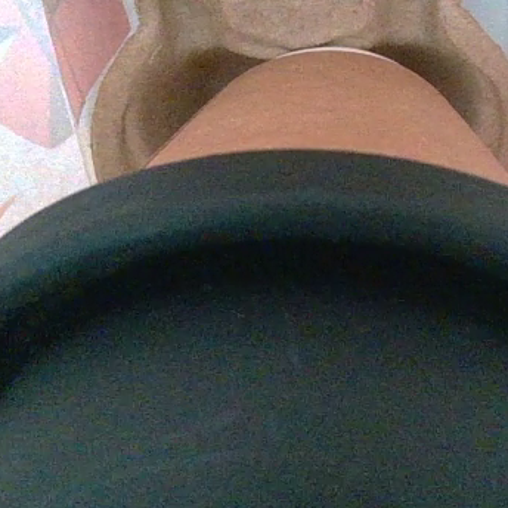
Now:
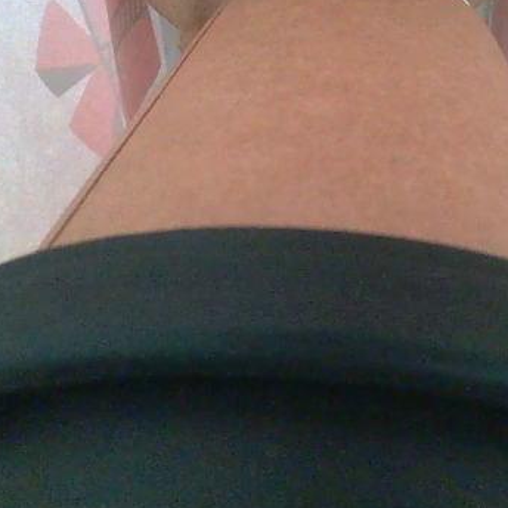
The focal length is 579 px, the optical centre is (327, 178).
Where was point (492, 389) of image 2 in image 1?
on the gripper
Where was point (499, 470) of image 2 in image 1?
on the gripper
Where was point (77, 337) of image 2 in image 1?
on the gripper
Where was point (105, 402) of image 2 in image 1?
on the gripper
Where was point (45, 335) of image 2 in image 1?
on the gripper
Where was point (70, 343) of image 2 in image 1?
on the gripper
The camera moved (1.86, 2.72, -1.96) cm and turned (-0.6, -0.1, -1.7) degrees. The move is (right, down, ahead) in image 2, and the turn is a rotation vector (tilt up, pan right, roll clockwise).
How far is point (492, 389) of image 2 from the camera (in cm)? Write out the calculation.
In image 1: it moves with the camera, so can't triangulate
Depth by eye: about 4.7 cm
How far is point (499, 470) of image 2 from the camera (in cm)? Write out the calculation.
In image 1: it moves with the camera, so can't triangulate
Depth by eye: about 5.0 cm
